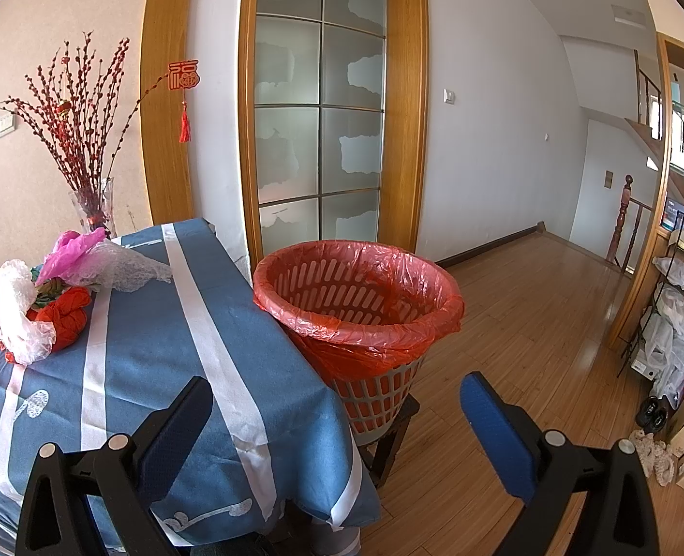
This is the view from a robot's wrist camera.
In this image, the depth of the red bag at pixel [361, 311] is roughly 56.7 cm.
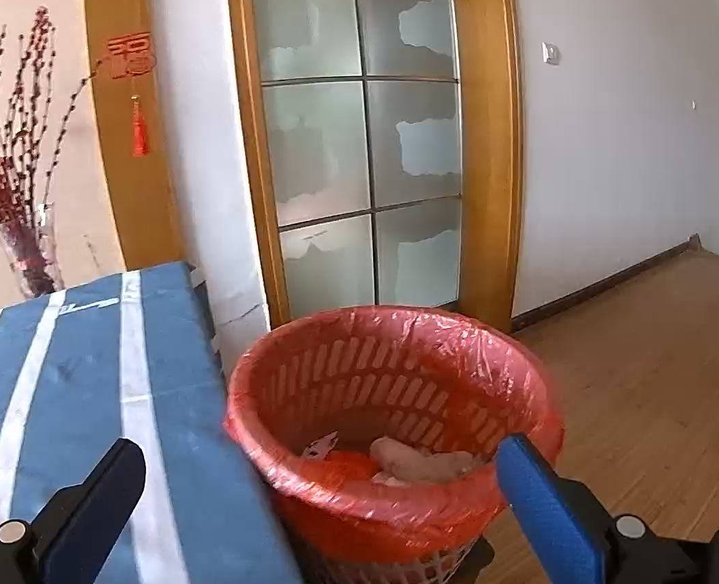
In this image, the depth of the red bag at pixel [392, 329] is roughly 48.0 cm.
